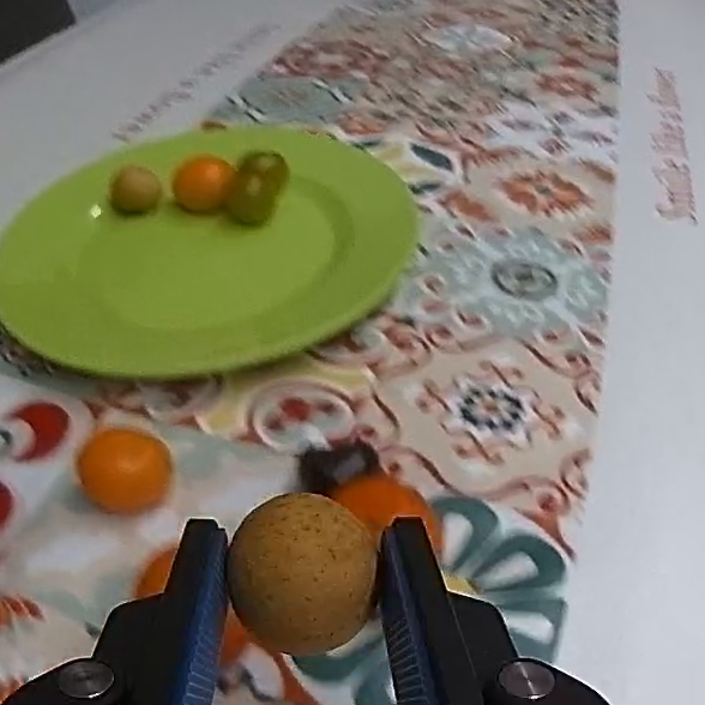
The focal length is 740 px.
Prompt: Any idea how wide the small orange at 122,469 is in centimetres? Return JSON.
Response: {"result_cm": 3.4}

Prompt: Between the green plate and the small orange at 122,469, what's closest to the camera? Return JSON.
Response: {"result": "small orange"}

